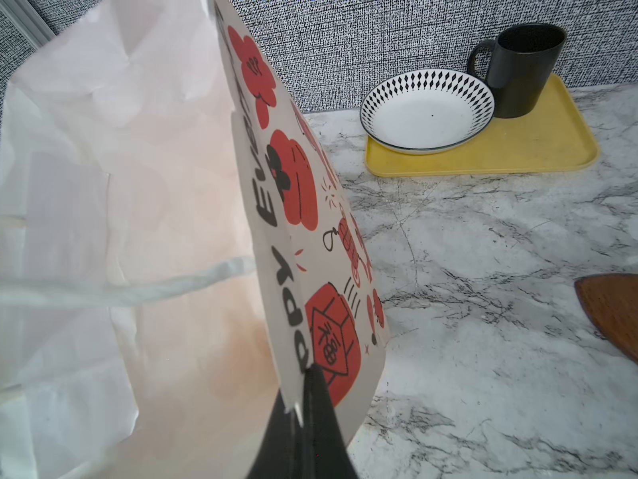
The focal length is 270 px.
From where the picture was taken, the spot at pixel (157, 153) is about 15 centimetres away.
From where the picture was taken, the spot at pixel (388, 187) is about 45 centimetres away.
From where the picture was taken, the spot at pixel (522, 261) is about 35 centimetres away.
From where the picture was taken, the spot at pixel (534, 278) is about 34 centimetres away.
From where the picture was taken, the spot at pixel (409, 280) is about 36 centimetres away.
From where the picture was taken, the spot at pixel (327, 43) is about 50 centimetres away.
